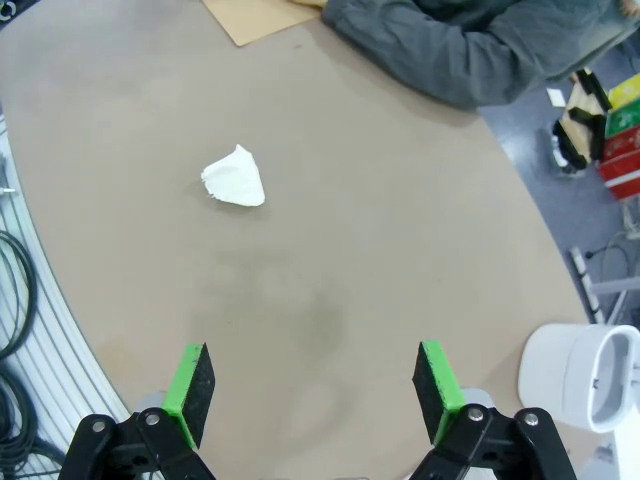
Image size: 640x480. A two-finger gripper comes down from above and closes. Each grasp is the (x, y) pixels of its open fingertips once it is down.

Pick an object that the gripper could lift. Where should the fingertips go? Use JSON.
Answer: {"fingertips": [[197, 193], [269, 181]]}

